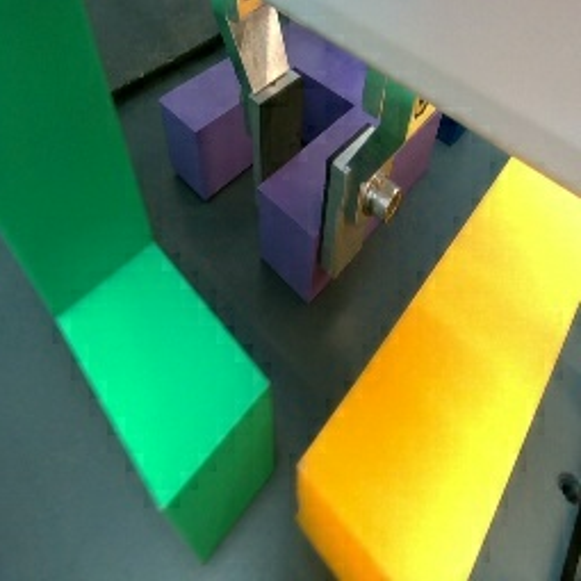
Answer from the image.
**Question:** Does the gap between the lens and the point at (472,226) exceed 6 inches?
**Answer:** No

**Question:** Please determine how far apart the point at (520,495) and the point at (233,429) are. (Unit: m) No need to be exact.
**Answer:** 0.10 metres

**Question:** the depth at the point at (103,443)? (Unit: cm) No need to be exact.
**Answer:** 12 centimetres

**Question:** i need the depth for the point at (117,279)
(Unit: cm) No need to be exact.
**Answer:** 10 centimetres

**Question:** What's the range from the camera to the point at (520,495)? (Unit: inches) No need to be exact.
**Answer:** 5 inches

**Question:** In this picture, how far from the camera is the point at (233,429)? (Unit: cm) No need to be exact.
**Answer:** 8 centimetres

